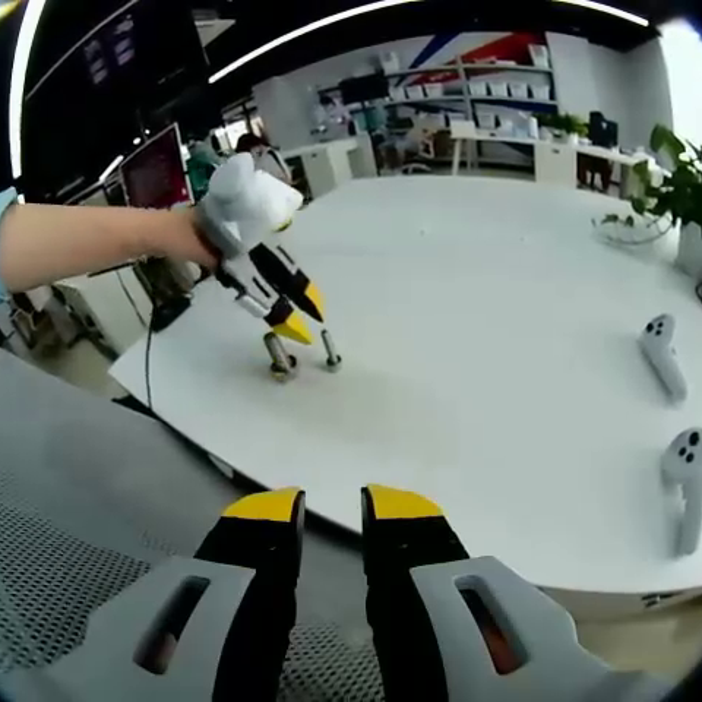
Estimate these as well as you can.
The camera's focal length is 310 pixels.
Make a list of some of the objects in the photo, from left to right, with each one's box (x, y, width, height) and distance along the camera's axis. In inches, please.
black computer monitor: [120, 124, 73, 85], 28.0 in
metal bolt: [263, 332, 34, 50], 15.4 in
white cabinet: [282, 135, 95, 64], 126.3 in

